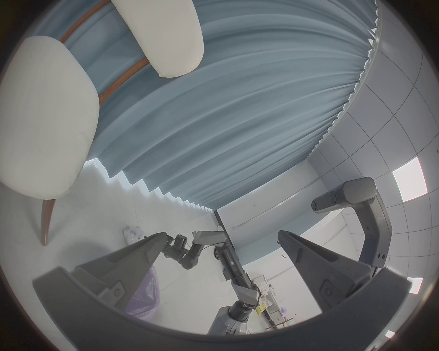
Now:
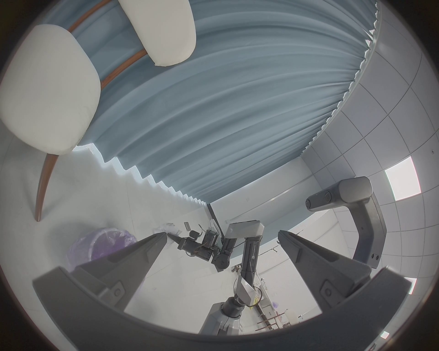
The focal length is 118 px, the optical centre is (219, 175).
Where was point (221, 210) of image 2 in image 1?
[228, 216]
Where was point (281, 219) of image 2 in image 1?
[289, 223]
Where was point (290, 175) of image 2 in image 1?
[297, 179]
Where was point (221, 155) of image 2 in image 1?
[229, 164]
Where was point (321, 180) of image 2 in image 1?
[328, 182]
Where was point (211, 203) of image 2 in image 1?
[218, 209]
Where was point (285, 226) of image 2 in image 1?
[294, 232]
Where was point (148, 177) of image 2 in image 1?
[155, 190]
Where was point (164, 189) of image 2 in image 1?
[171, 199]
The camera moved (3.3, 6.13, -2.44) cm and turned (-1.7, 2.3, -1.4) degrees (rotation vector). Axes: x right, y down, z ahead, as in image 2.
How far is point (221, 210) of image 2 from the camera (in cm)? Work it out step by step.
Same point in image 1: (228, 216)
Lens distortion: small
Without the rotation = (228, 216) rotated by (1.7, -2.3, 1.4) degrees = (222, 212)
Disparity in y = 212 - 210 = 2 px, too small to triangulate
Depth ≈ 281.9 cm
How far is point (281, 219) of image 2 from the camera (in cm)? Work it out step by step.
Same point in image 1: (289, 223)
Lens distortion: too large to triangulate
Depth ≈ 235.7 cm
